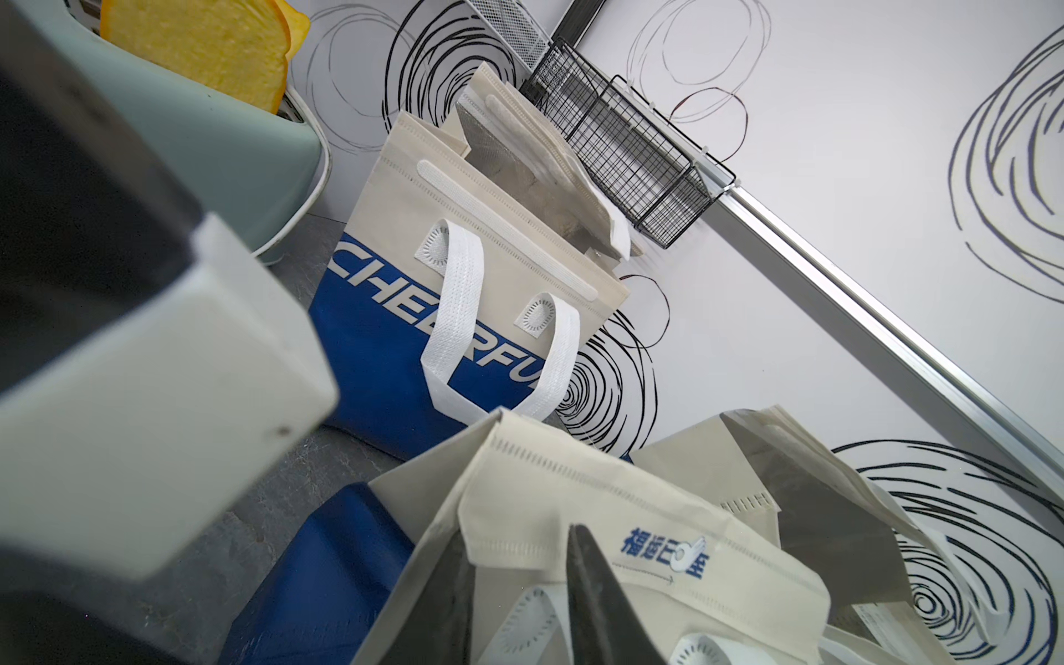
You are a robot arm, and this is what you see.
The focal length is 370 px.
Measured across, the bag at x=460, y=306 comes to 0.177 m.
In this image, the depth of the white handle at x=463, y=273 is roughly 0.220 m.
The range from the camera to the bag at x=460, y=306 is 0.219 m.
